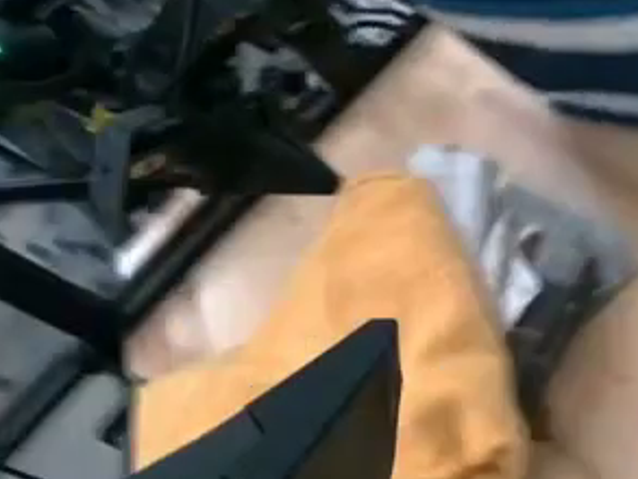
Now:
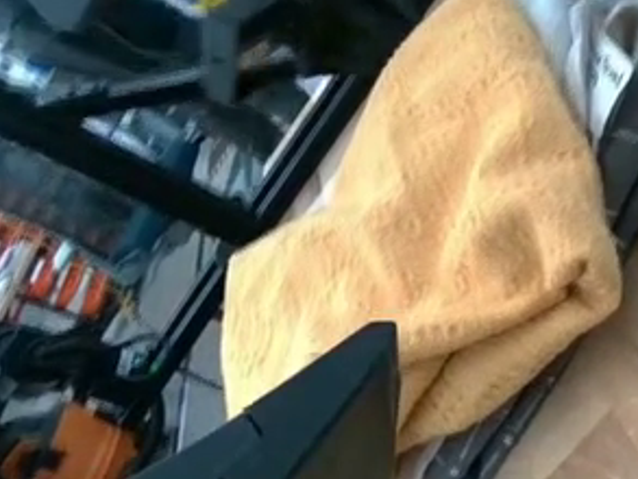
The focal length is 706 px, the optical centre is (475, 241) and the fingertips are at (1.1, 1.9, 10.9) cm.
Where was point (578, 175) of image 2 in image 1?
[496, 368]
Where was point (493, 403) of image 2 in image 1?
out of view
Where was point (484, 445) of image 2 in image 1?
out of view
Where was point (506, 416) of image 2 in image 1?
out of view
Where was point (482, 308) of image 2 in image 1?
[411, 473]
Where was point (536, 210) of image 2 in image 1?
[465, 397]
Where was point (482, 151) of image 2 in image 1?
[416, 336]
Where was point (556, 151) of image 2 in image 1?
[479, 346]
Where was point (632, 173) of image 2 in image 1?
[528, 361]
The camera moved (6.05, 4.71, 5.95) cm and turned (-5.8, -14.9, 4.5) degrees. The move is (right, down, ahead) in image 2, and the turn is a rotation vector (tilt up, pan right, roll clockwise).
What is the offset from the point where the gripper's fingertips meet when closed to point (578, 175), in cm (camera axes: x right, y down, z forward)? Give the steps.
Match in image 1: (496, 368)
Lens distortion: small
With the camera's turn undone = (496, 368) rotated by (5.8, 14.9, -4.5) degrees = (692, 289)
Shift in x = 692 − 578 = 114 px
Pixels from centre = 692 − 475 = 217 px
Depth = (focal length × move right − pixels from centre × move ahead) ÷ shift = (706 × 6.05 − 217 × 5.95) ÷ 114 = (4271.3 − 1291.15) ÷ 114 = 2980.15 ÷ 114 = 26.1 cm
Right of the camera = (x − centre x) × depth ÷ focal length = (578 − 475) × 26.1 ÷ 706 = 3.8 cm
Down from the camera = (y − centre y) × depth ÷ focal length = (175 − 241) × 26.1 ÷ 706 = -2.4 cm
Offset = (right, down, depth) − fingertips = (3.8, -2.4, 26.1) − (1.1, 1.9, 10.9) = (2.7, -4.3, 15.2) cm
Between the fingers? no
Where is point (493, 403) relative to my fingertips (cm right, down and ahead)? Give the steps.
Match in image 1: out of view, so can't triangulate
Depth by eye ≈ 28.3 cm
Right of the camera = (x − centre x) × depth ÷ focal length = (493 − 475) × 28.3 ÷ 706 = 0.7 cm
Down from the camera = (y − centre y) × depth ÷ focal length = (403 − 241) × 28.3 ÷ 706 = 6.5 cm
Offset = (right, down, depth) − fingertips = (0.7, 6.5, 28.3) − (1.1, 1.9, 10.9) = (-0.4, 4.6, 17.4) cm
Between the fingers? no
